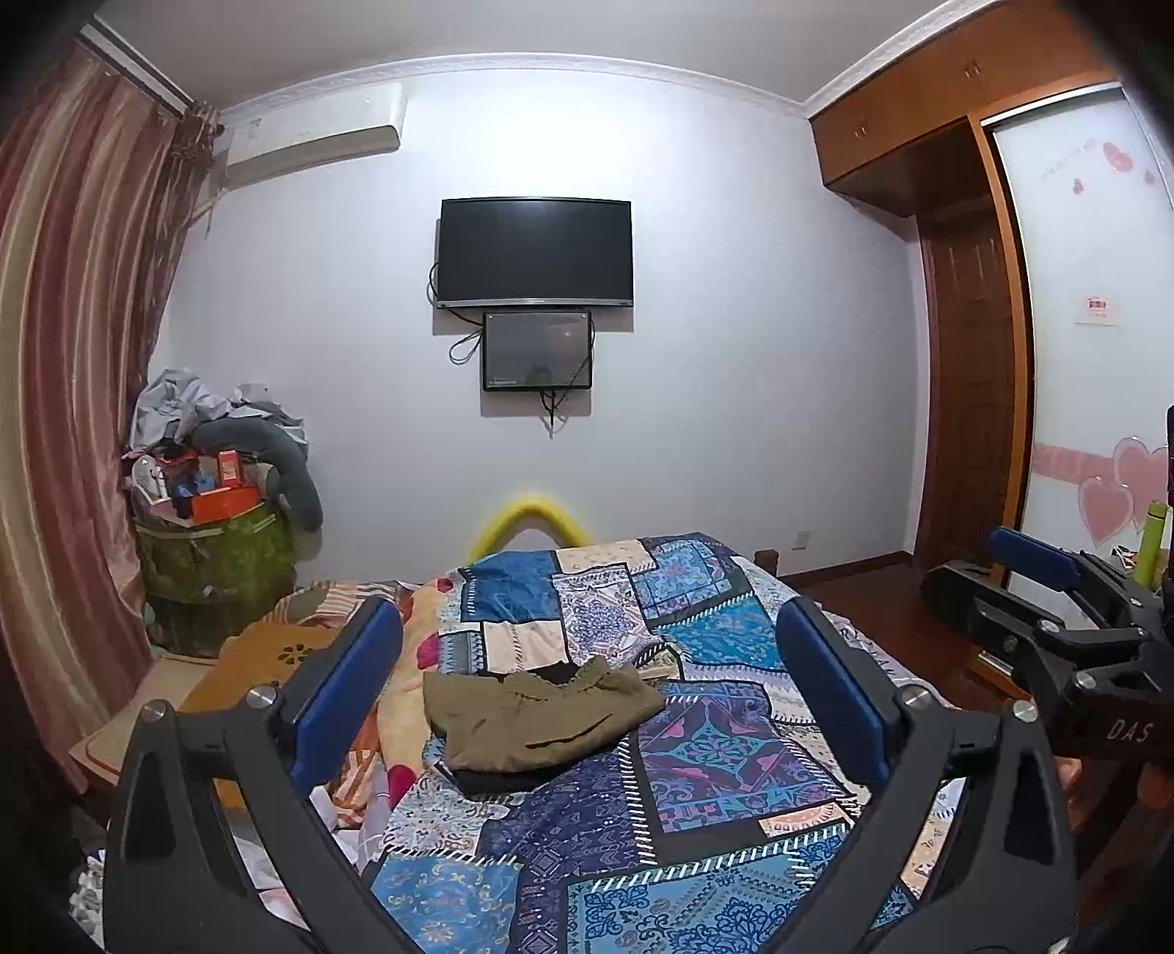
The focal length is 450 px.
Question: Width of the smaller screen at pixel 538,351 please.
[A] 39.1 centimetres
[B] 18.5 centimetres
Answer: [A] 39.1 centimetres

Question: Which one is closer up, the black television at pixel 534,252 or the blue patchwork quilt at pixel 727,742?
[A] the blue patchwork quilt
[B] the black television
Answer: [A] the blue patchwork quilt

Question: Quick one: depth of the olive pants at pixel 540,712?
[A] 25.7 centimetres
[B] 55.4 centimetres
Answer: [B] 55.4 centimetres

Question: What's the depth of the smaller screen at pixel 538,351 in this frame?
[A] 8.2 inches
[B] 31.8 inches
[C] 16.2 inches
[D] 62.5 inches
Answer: [D] 62.5 inches

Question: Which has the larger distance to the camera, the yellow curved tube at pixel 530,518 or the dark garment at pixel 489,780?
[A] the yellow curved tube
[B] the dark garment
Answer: [A] the yellow curved tube

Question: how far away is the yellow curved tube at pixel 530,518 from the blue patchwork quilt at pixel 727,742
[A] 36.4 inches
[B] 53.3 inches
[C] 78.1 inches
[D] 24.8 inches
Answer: [B] 53.3 inches

